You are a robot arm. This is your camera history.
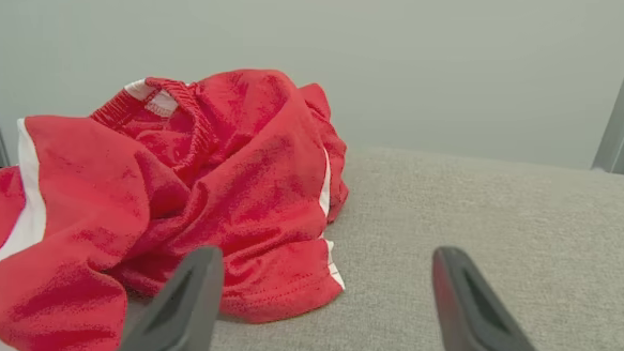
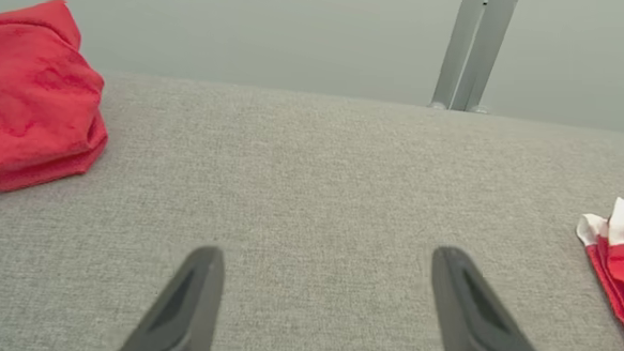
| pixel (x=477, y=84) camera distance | 31.1 in. |
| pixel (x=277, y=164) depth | 12.5 in. |
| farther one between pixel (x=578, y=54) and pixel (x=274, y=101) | Pixel (x=578, y=54). |
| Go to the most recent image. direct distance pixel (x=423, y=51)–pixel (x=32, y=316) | 25.6 in. |
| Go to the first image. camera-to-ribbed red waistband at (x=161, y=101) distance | 14.5 in. |
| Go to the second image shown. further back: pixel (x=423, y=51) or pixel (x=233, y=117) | Pixel (x=423, y=51). |
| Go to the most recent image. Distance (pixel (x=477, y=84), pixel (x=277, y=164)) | 22.0 in. |
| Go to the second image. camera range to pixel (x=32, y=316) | 7.8 in. |
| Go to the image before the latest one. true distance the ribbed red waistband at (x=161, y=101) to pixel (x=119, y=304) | 7.6 in. |
